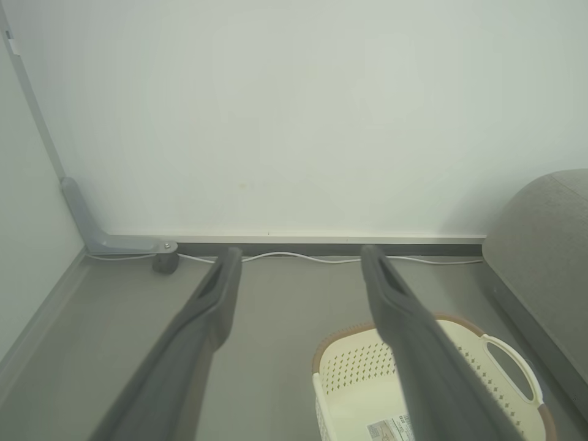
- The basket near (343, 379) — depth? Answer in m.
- 0.498 metres
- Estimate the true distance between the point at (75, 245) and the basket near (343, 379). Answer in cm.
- 64.9 centimetres
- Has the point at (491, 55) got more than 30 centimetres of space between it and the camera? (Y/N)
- Y
